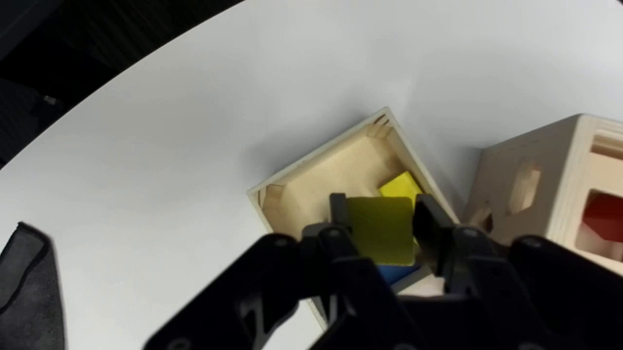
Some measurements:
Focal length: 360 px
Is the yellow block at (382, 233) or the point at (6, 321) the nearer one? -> the yellow block at (382, 233)
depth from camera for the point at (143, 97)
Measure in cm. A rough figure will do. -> ~37 cm
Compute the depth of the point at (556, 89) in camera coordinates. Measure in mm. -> ~330 mm
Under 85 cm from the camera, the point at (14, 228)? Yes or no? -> yes
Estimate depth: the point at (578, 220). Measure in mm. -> ~188 mm
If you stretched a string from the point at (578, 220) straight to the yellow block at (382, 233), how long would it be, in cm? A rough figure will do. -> ~11 cm
